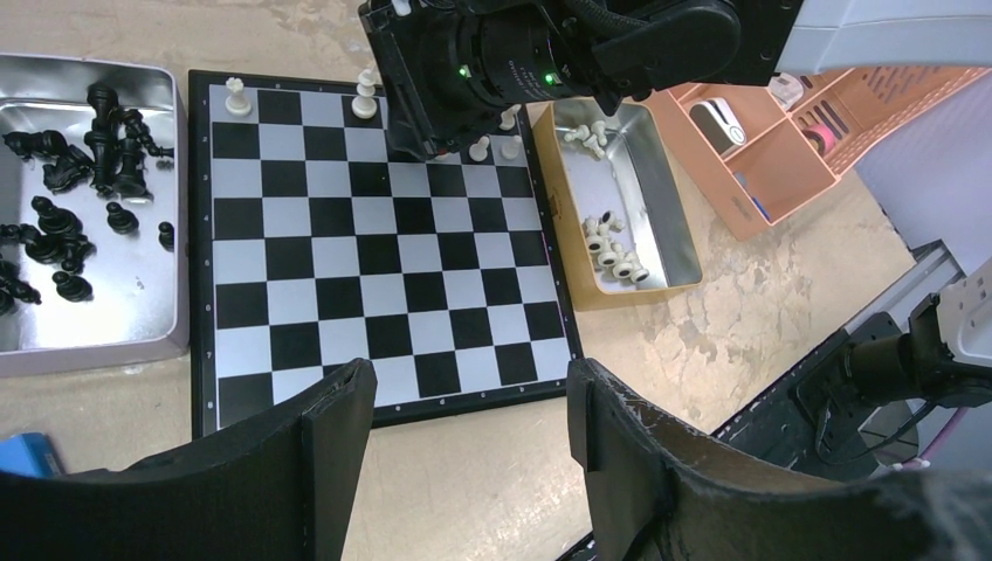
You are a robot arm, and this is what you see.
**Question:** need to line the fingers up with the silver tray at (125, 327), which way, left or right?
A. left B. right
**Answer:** A. left

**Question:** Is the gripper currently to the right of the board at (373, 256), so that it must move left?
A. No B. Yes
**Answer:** B. Yes

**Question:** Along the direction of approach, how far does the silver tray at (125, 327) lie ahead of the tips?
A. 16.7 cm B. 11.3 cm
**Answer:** B. 11.3 cm

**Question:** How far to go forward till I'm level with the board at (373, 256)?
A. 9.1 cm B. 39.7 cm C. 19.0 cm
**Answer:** C. 19.0 cm

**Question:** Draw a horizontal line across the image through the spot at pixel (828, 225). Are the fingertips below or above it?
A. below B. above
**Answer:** A. below

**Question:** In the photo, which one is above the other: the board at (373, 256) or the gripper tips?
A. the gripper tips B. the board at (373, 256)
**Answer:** B. the board at (373, 256)

